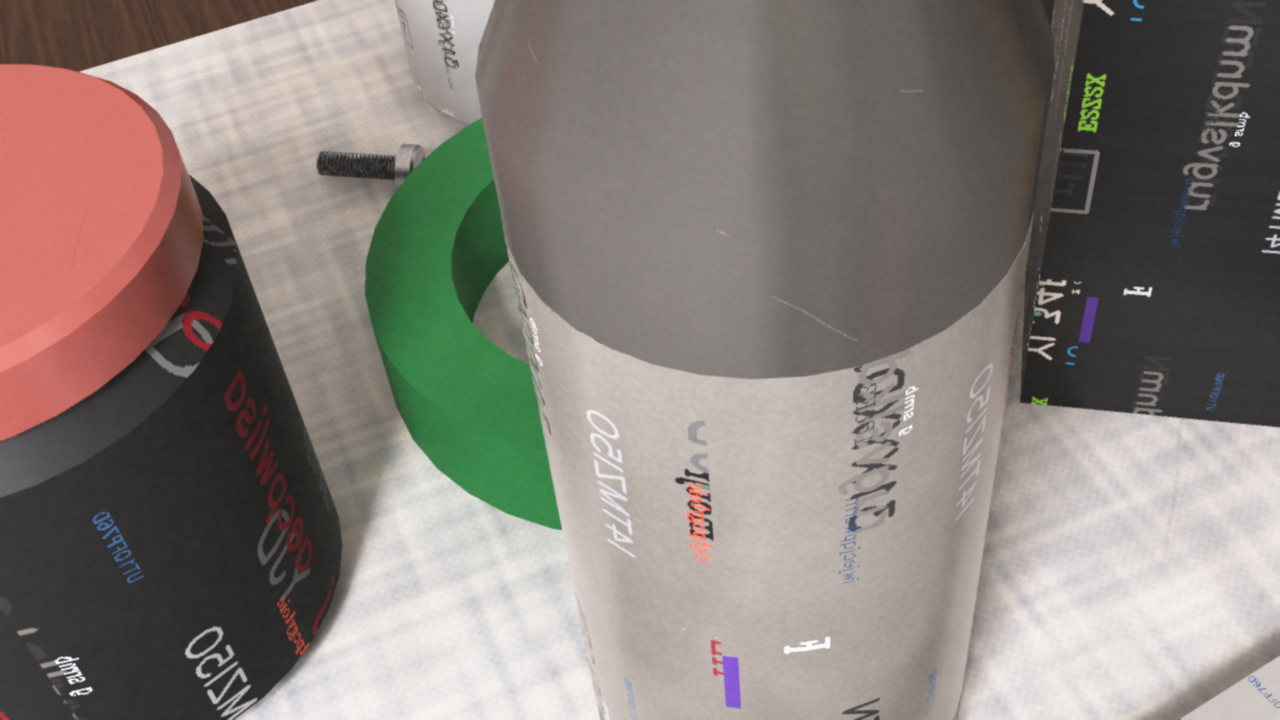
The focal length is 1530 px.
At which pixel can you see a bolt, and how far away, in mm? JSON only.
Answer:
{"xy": [371, 164], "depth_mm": 356}

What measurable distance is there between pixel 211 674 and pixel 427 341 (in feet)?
0.248

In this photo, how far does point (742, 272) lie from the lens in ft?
0.480

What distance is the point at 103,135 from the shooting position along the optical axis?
0.736 ft

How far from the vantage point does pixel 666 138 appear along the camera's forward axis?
0.141 meters

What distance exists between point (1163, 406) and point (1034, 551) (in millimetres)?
42

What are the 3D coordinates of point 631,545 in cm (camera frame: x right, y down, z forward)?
(-0.1, 2.3, 18.9)

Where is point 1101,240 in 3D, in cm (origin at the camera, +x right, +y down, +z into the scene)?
(8.1, -2.1, 26.7)

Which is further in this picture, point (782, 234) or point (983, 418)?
point (983, 418)

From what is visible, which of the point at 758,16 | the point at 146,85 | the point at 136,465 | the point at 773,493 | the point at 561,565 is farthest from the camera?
the point at 146,85

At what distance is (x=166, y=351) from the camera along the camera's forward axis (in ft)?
0.711

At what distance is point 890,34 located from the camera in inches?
5.41

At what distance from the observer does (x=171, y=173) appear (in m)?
0.219

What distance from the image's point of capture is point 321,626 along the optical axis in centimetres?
28.0

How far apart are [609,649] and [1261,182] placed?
132mm

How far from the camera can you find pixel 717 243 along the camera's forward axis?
0.144 meters

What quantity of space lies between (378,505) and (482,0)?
0.116 meters

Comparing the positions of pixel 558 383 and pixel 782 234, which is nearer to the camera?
pixel 782 234
